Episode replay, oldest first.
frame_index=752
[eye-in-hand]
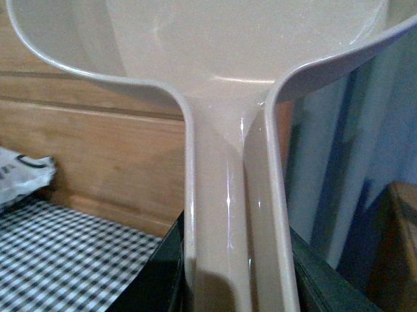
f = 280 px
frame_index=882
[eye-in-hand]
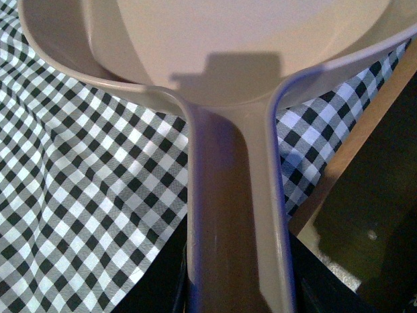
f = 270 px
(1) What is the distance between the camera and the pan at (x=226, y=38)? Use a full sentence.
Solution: The depth at the pan at (x=226, y=38) is 17.8 cm.
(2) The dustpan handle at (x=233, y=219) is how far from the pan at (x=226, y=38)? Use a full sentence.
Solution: The segment joining the pan at (x=226, y=38) and the dustpan handle at (x=233, y=219) has a length of 13.2 cm.
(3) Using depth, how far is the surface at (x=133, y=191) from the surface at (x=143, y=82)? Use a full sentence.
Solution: The surface at (x=143, y=82) lies at a distance from the surface at (x=133, y=191) of about 9.4 cm.
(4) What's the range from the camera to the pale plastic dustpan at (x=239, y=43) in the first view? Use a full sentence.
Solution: The distance from the camera to the pale plastic dustpan at (x=239, y=43) in the first view comes out to 18.0 cm.
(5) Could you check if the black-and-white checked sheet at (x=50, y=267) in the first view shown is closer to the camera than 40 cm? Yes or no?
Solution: no
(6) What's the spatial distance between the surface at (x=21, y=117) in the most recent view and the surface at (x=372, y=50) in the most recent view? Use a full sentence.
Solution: The straight-line distance between the surface at (x=21, y=117) in the most recent view and the surface at (x=372, y=50) in the most recent view is 33.1 cm.
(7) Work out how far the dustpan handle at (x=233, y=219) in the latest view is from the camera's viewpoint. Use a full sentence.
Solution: The dustpan handle at (x=233, y=219) in the latest view lies at roughly 9.1 cm from the camera.
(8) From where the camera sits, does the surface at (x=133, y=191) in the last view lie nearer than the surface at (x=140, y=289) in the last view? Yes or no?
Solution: no
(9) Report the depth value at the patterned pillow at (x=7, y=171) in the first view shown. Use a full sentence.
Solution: Measured from the camera, the patterned pillow at (x=7, y=171) in the first view shown is 63.8 cm away.
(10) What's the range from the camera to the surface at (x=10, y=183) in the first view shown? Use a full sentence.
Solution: Relative to the camera, the surface at (x=10, y=183) in the first view shown sits at a depth of 60.9 cm.
